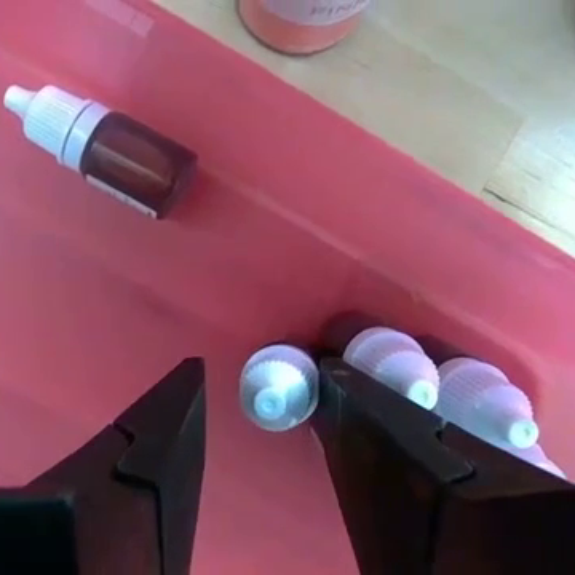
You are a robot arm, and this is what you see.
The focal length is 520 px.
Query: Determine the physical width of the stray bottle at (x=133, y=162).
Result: 1.6 cm
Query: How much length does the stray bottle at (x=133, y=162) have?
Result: 5.0 cm
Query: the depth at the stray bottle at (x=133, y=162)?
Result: 12.4 cm
